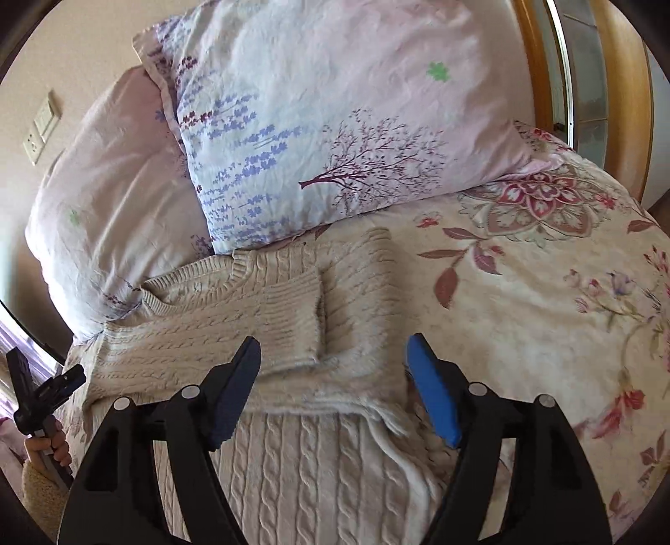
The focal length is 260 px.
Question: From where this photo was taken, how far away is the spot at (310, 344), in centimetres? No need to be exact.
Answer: 17 cm

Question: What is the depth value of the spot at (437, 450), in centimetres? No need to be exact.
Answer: 11 cm

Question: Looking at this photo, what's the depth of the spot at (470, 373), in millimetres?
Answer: 132 mm

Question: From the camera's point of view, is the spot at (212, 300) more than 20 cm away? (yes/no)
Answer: yes

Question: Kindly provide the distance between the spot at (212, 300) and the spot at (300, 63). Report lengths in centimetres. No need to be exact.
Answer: 27 cm

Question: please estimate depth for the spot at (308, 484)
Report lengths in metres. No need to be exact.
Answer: 0.11 m

